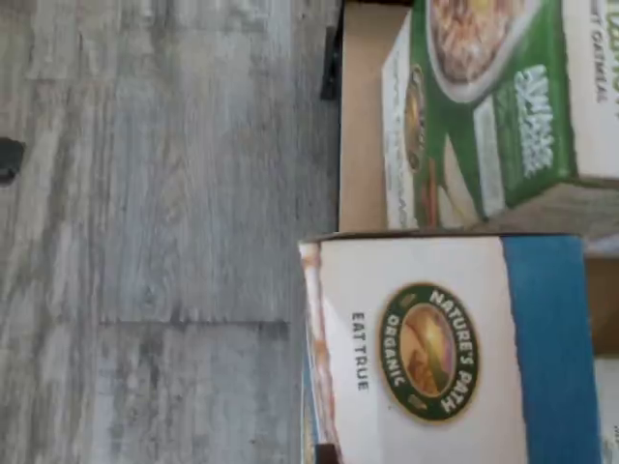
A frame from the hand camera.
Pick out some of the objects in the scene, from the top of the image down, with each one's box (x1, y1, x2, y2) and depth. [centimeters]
1. green oatmeal box: [382, 0, 619, 255], 18.1 cm
2. black plastic part: [320, 2, 344, 101], 43.2 cm
3. brown cardboard box: [339, 3, 619, 354], 37.3 cm
4. black plastic part: [0, 137, 25, 186], 42.8 cm

